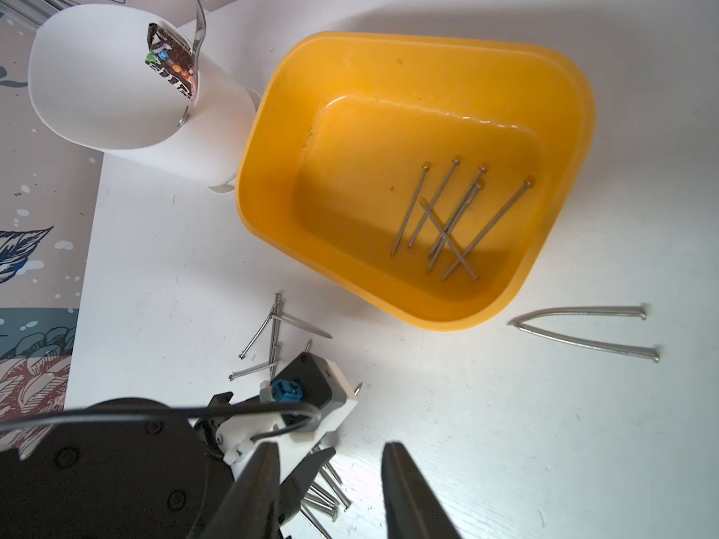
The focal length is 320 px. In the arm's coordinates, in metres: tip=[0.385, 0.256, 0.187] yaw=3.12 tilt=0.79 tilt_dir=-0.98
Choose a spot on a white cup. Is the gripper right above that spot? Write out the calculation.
White cup: at (100, 98)
Spot straight below the gripper: (442, 380)
Offset right in the image: about -0.268 m
Offset up in the image: about 0.233 m
Image right, in the arm's axes = (cos(yaw), sin(yaw)) = (cos(3.12), sin(3.12)) = (-1.000, 0.022)
Image up, in the arm's axes = (-sin(yaw), cos(yaw)) = (-0.022, -1.000)
Move = offset right * image right + offset up * image up = -0.268 * (-1.000, 0.022) + 0.233 * (-0.022, -1.000) = (0.263, -0.239) m
New position = tip + move = (0.385, 0.256) + (0.263, -0.239) = (0.648, 0.017) m
Distance to move = sqrt(0.263^2 + (-0.239)^2) = 0.355 m
Lined up (within 0.02 m)? 0.355 >= 0.02, so no
